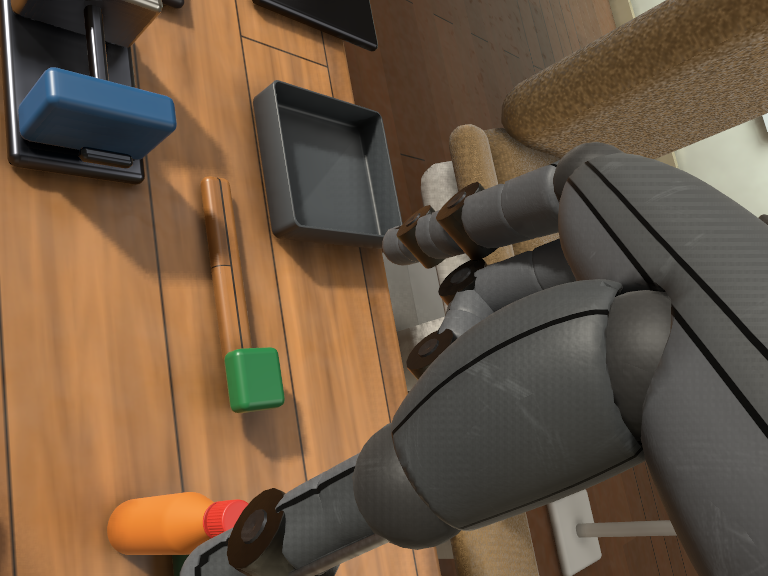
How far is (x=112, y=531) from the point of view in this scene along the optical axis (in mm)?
530

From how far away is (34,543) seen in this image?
1.643ft

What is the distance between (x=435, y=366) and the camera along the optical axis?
0.091 meters

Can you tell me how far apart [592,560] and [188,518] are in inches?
97.91

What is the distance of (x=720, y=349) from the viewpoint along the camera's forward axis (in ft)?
0.222

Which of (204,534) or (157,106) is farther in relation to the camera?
(157,106)

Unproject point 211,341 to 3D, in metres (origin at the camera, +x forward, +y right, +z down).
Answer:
(0.657, -0.171, 0.053)

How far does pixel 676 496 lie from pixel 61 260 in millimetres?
595

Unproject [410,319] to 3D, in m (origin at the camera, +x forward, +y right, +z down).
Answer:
(2.106, 0.084, 0.100)

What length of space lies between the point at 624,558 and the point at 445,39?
2.392m

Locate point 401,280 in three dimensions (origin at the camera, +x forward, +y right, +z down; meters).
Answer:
(2.127, 0.056, -0.024)

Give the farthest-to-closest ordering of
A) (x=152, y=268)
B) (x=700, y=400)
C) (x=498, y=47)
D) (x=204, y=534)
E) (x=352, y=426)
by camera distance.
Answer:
(x=498, y=47), (x=352, y=426), (x=152, y=268), (x=204, y=534), (x=700, y=400)

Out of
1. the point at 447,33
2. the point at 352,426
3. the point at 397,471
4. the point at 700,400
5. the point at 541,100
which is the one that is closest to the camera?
the point at 700,400

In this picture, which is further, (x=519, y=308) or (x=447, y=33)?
(x=447, y=33)

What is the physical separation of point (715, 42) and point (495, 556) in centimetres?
130.3

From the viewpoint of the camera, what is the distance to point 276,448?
677 millimetres

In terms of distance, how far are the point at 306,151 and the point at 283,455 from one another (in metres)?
0.370

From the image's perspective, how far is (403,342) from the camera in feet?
6.268

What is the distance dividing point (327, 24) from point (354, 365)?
46.6 cm

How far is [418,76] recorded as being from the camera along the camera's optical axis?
2.713m

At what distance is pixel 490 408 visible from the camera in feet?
0.268

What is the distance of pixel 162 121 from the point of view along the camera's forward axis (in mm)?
575

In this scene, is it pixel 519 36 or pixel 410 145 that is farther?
pixel 519 36
